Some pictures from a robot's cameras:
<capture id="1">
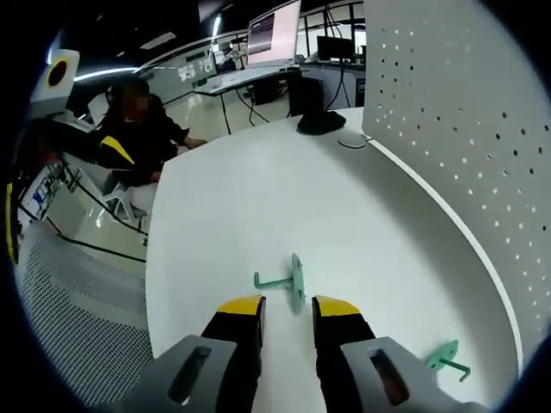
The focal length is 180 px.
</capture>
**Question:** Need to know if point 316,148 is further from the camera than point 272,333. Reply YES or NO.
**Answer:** YES

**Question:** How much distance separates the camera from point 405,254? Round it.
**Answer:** roughly 15 cm

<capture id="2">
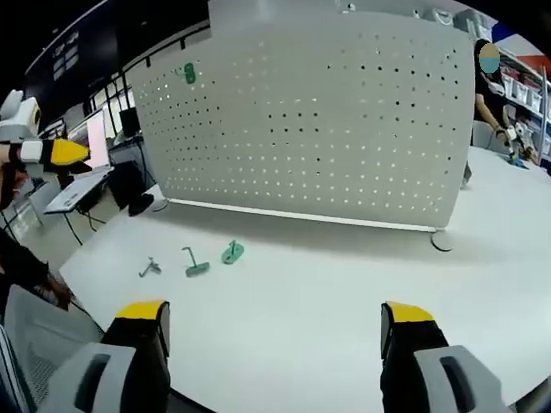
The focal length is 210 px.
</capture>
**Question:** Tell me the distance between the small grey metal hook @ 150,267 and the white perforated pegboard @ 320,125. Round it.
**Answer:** roughly 40 cm

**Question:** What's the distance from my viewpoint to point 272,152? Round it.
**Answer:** roughly 37 cm

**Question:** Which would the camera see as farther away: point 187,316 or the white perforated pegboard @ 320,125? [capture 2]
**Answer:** the white perforated pegboard @ 320,125

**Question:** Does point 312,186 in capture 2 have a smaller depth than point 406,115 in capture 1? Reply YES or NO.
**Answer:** NO

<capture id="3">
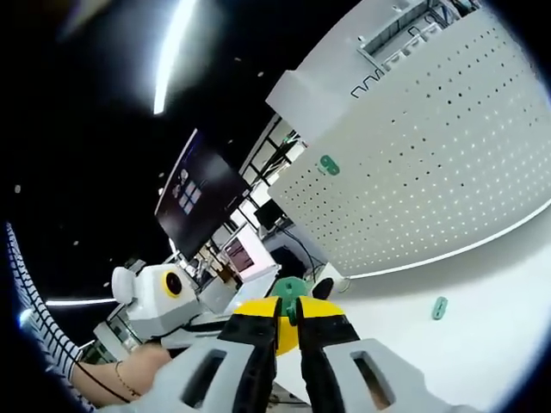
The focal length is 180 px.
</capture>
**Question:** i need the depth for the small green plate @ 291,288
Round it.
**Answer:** roughly 13 cm

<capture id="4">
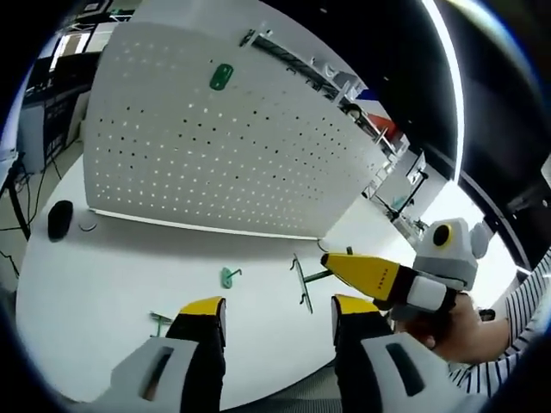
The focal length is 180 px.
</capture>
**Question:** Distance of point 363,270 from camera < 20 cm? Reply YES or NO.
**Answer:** YES

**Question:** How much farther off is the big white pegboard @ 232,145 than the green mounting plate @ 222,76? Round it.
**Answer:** roughly 9 cm

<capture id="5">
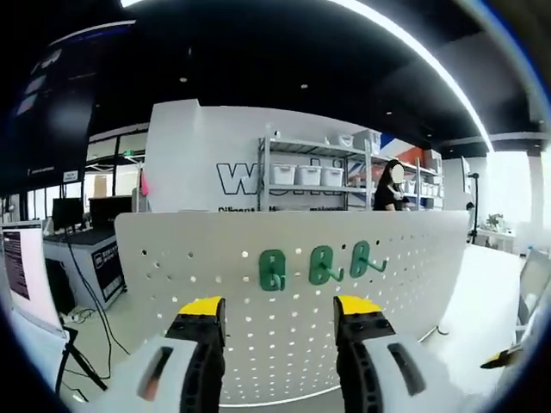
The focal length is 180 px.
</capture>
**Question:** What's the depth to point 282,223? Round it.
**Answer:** roughly 17 cm

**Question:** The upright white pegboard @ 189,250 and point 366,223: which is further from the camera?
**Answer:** point 366,223

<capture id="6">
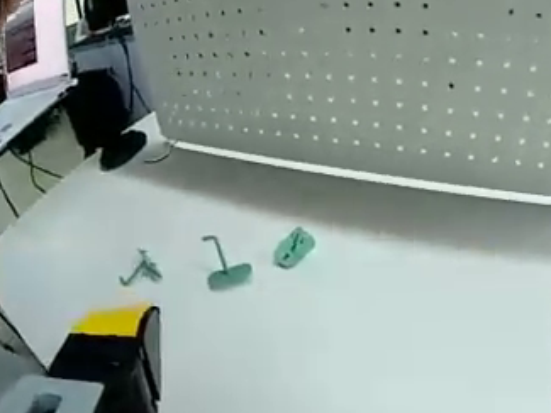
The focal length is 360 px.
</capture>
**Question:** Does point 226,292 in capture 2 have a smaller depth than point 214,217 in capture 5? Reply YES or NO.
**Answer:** NO

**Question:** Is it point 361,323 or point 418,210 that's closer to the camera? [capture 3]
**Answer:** point 418,210

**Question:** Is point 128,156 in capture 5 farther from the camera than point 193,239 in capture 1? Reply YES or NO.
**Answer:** YES

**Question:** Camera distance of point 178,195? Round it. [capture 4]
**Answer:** roughly 32 cm

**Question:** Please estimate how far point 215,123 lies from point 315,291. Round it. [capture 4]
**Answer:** roughly 43 cm

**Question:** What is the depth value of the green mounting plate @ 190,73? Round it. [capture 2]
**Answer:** roughly 33 cm

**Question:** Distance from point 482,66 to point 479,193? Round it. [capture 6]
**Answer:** roughly 15 cm

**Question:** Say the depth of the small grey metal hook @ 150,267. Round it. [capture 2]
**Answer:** roughly 34 cm

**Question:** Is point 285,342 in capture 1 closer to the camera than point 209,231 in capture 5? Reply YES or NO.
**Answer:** YES

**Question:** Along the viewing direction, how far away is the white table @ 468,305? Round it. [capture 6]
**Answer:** roughly 26 cm

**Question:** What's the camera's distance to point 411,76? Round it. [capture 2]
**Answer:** roughly 22 cm

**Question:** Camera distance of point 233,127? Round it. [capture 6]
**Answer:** roughly 48 cm

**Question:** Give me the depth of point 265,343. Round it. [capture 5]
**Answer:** roughly 18 cm

